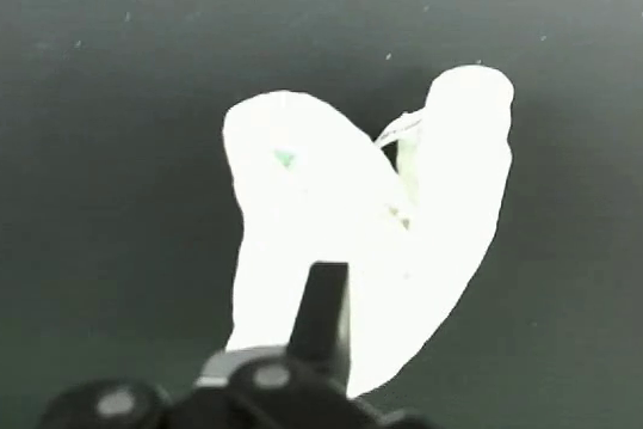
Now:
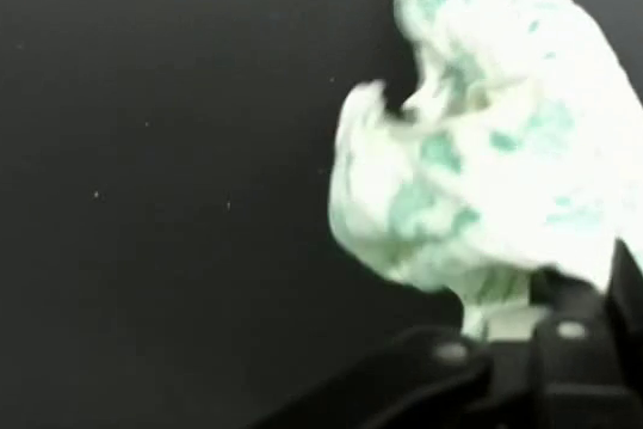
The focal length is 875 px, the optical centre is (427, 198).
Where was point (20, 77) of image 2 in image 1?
out of view
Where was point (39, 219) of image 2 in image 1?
[350, 72]
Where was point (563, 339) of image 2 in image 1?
on the gripper
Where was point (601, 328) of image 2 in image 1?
on the gripper
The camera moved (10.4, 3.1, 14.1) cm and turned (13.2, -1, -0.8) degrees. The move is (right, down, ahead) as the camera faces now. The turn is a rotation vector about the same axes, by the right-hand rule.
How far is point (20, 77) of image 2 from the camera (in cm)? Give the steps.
Match in image 1: out of view, so can't triangulate
Depth by eye ≈ 29.5 cm
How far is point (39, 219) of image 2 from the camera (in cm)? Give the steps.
Match in image 1: (350, 72)
Lens distortion: small
Without the rotation = (350, 72) rotated by (-13.2, 1, 0.8) degrees = (366, 274)
Shift in x = 366 - 39 = 327 px
Pixels from centre = 366 - 427 = -61 px
Depth = (focal length × move right - pixels from centre × move ahead) / shift = (875 × 10.4 - (-61) × 14.1) / 327 = (9100 - (-860.1)) / 327 = 9960.1 / 327 = 30.5 cm
